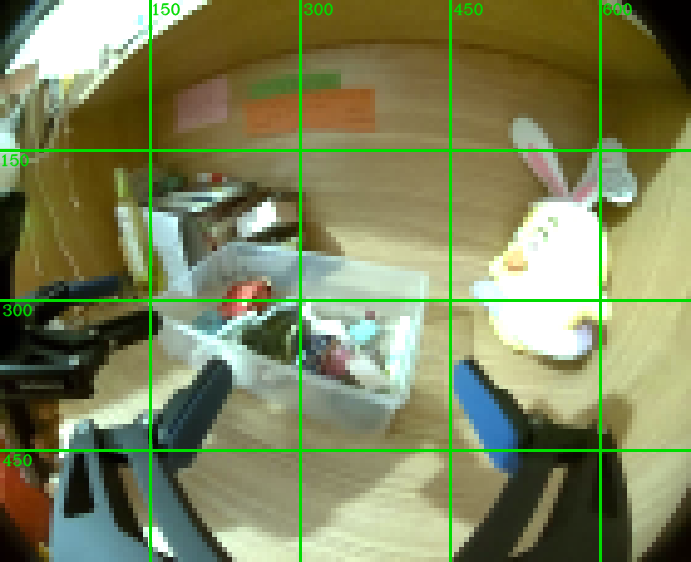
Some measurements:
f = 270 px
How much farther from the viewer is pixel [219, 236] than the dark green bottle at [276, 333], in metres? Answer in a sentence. Seen from the camera, pixel [219, 236] lies further off than the dark green bottle at [276, 333] by about 0.119 m.
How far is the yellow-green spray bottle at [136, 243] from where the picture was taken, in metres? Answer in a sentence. In camera coordinates, the yellow-green spray bottle at [136, 243] has a depth of 0.324 m.
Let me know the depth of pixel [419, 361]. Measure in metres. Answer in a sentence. From the lens, pixel [419, 361] is about 0.268 m away.
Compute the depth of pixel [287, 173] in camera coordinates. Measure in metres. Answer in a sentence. The camera sees pixel [287, 173] at a depth of 0.382 m.
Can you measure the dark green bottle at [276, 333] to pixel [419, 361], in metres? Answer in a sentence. The distance separating the dark green bottle at [276, 333] and pixel [419, 361] is roughly 0.150 m.
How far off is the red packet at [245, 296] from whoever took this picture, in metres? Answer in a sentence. The image puts the red packet at [245, 296] at a depth of 0.305 m.
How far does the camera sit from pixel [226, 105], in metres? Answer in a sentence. From the lens, pixel [226, 105] is about 0.340 m away.
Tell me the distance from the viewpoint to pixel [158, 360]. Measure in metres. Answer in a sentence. From the viewpoint of this photo, pixel [158, 360] is 0.260 m away.
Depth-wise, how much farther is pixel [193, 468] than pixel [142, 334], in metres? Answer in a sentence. How much farther pixel [193, 468] is than pixel [142, 334] from the camera: 0.036 m.
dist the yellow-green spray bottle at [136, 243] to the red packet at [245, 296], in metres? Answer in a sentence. The yellow-green spray bottle at [136, 243] and the red packet at [245, 296] sit about 0.220 m from each other.
